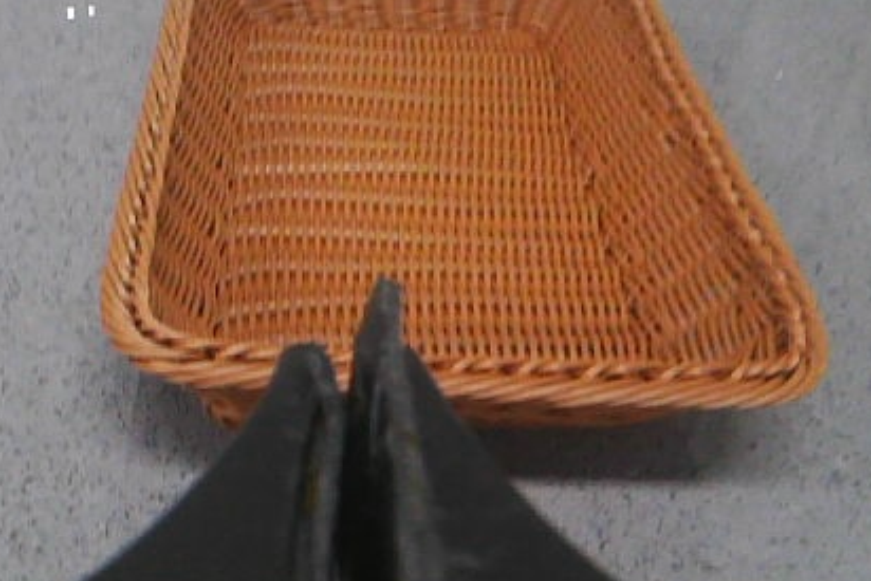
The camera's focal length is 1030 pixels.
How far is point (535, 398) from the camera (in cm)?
32.1
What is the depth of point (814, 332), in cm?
35.1
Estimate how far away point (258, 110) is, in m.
0.519
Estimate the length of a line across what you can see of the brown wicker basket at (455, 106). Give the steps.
Physical size ≈ 24.1 cm
Edges: (130, 163), (741, 167)
Size in pixels = √((741 - 130)² + (167 - 163)²) = 611 px
